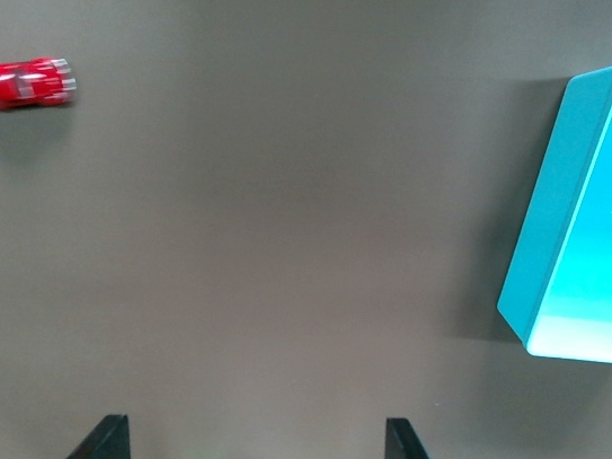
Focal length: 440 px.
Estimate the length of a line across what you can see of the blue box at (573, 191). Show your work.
Physical size ~ 32.1 cm
Opposite edges: (573, 78), (573, 358)
Size in the image = 358 - 78 = 280 px
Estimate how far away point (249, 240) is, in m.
0.56
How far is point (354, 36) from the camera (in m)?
0.48
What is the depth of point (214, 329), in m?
0.60
